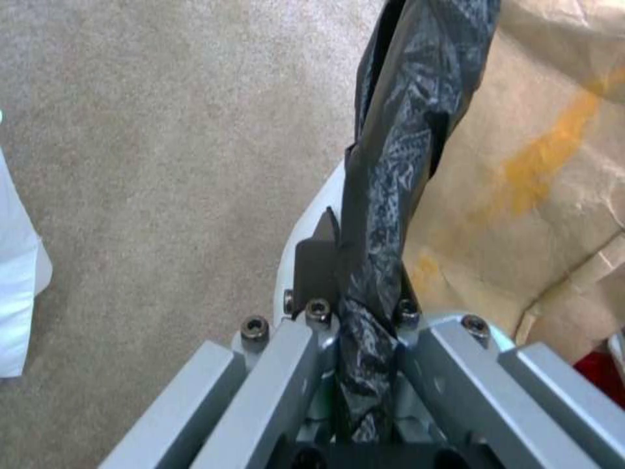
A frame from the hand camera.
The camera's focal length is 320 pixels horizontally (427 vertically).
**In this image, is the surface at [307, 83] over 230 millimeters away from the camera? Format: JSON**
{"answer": true}

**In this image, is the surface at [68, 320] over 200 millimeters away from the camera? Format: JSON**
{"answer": true}

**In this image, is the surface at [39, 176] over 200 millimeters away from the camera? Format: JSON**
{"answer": true}

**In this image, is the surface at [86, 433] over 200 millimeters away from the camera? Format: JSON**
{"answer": true}

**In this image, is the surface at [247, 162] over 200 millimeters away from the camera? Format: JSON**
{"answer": true}

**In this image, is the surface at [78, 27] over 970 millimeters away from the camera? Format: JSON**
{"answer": false}

